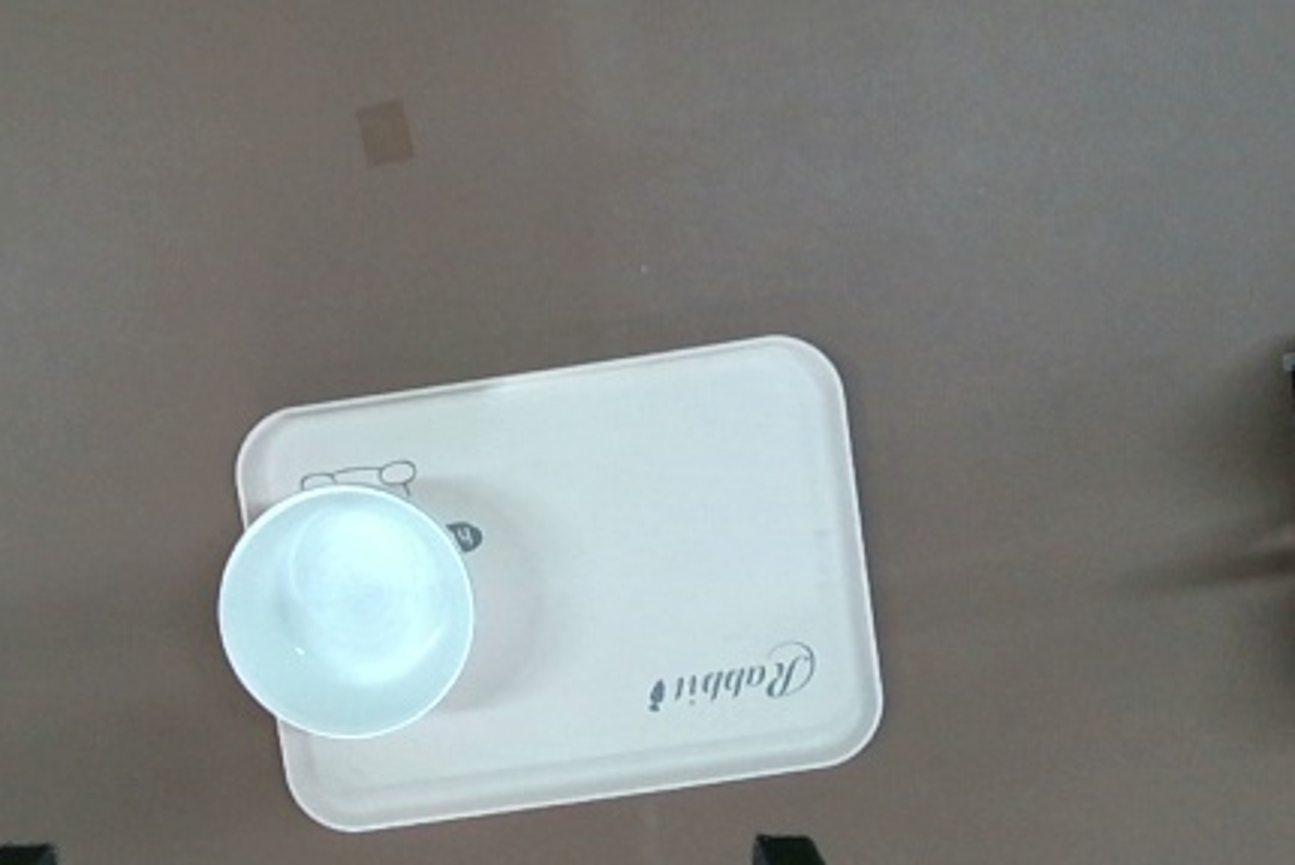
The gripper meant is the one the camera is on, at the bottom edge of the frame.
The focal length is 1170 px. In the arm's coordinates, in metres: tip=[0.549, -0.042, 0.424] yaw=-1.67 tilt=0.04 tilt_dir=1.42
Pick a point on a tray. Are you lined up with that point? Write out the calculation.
Tray: at (652, 510)
Going straight down, the gripper lands at: (503, 471)
Offset right in the picture ≈ 0.074 m
Offset up in the picture ≈ -0.022 m
Picture right, in the arm's axes = (cos(yaw), sin(yaw)) = (cos(-1.67), sin(-1.67)) = (-0.099, -0.995)
Picture up, in the arm's axes = (-sin(yaw), cos(yaw)) = (0.995, -0.099)
Move = offset right · picture right + offset up · picture up = 0.074 · (-0.099, -0.995) + (-0.022) · (0.995, -0.099) = (-0.029, -0.071) m
Target = tip + move = (0.549, -0.042) + (-0.029, -0.071) = (0.520, -0.113) m
Length of the move = √((-0.029)² + (-0.071)²) = 0.077 m
Lined up (within 0.02 m)? 0.077 ≥ 0.02, so no
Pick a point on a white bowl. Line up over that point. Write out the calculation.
White bowl: at (344, 586)
Going straight down, the gripper lands at: (503, 471)
Offset right in the picture ≈ -0.079 m
Offset up in the picture ≈ -0.054 m
Picture right, in the arm's axes = (cos(yaw), sin(yaw)) = (cos(-1.67), sin(-1.67)) = (-0.099, -0.995)
Picture up, in the arm's axes = (-sin(yaw), cos(yaw)) = (0.995, -0.099)
Move = offset right · picture right + offset up · picture up = -0.079 · (-0.099, -0.995) + (-0.054) · (0.995, -0.099) = (-0.046, 0.084) m
Target = tip + move = (0.549, -0.042) + (-0.046, 0.084) = (0.503, 0.042) m
Length of the move = √((-0.046)² + 0.084²) = 0.096 m
Lined up before moving (within 0.02 m)? 0.096 ≥ 0.02, so no
